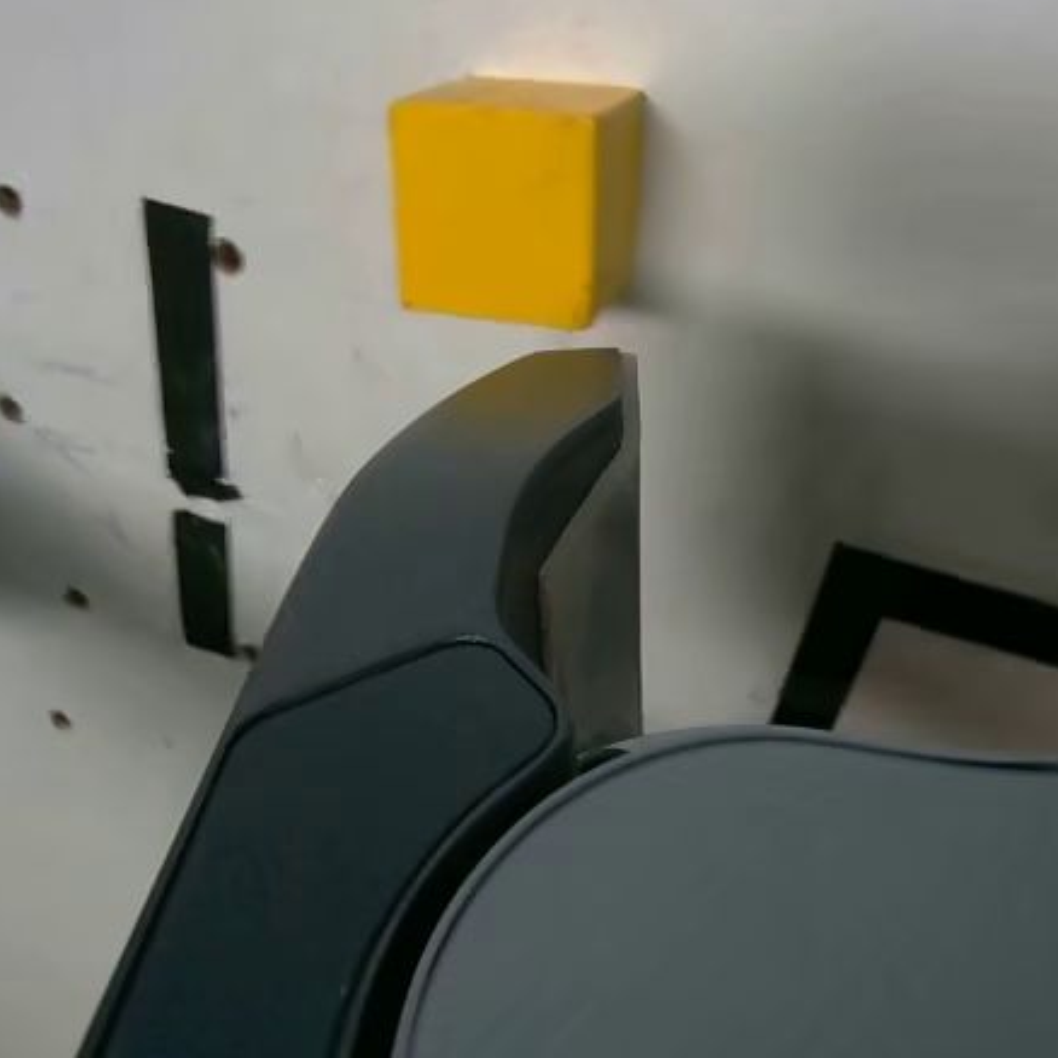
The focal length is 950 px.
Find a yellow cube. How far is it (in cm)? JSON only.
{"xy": [518, 175], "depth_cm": 16.8}
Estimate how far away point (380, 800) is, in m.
0.065
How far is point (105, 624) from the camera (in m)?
0.321
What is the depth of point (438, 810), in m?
0.064
